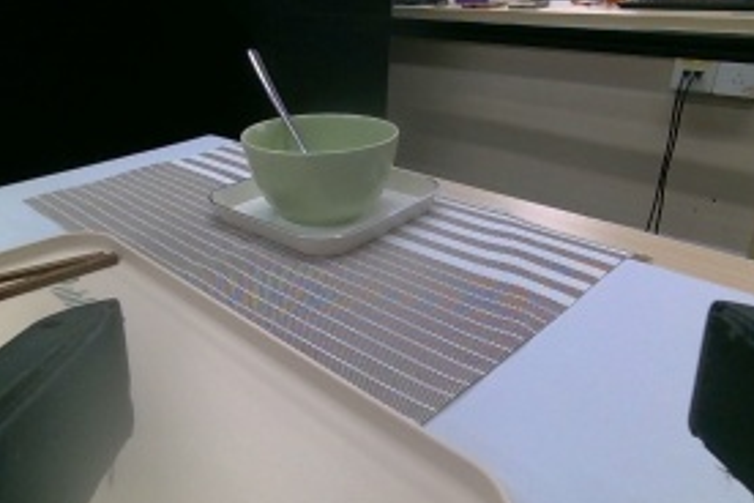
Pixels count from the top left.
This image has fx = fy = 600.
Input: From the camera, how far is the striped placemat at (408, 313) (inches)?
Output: The depth is 13.7 in.
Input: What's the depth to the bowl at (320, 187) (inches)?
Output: It's about 16.5 in away.
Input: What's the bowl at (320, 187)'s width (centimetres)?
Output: Somewhere near 9.9 cm.
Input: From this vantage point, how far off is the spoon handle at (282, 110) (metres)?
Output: Close to 0.499 m.
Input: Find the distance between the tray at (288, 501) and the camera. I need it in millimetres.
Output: Estimated at 225 mm.
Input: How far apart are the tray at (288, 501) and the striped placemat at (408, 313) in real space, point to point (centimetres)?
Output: I'd say 14.9 cm.
